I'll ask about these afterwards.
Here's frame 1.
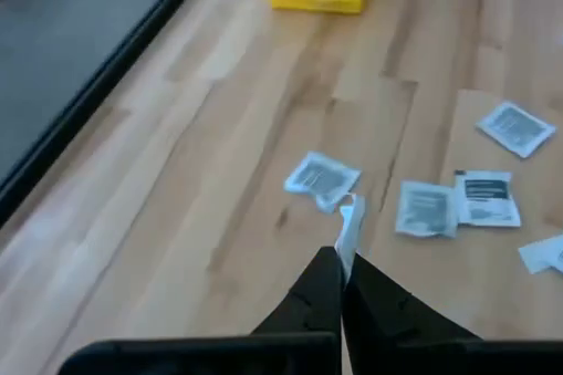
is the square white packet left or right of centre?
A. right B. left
A
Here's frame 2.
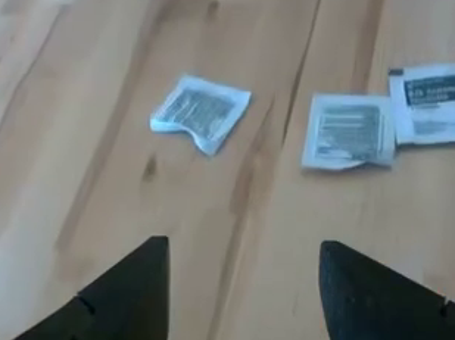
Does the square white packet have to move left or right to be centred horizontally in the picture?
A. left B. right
A
